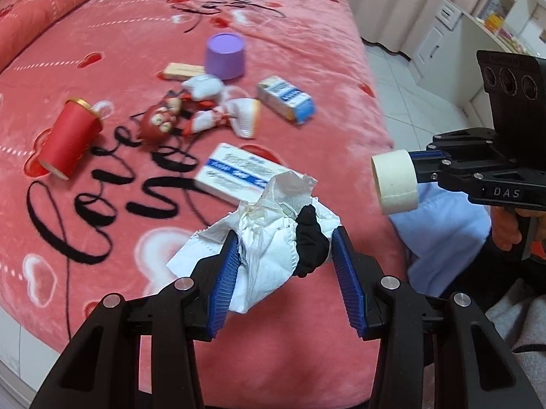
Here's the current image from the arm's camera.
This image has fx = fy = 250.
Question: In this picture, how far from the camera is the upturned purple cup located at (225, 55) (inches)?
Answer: It's roughly 12.1 in from the lens.

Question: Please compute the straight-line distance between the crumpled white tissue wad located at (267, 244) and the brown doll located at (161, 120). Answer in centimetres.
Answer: Estimated: 22.7 cm.

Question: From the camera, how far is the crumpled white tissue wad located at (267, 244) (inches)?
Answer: The depth is 4.0 in.

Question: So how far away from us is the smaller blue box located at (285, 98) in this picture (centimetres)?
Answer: 31.4 cm.

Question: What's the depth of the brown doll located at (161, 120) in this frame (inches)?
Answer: Roughly 10.2 in.

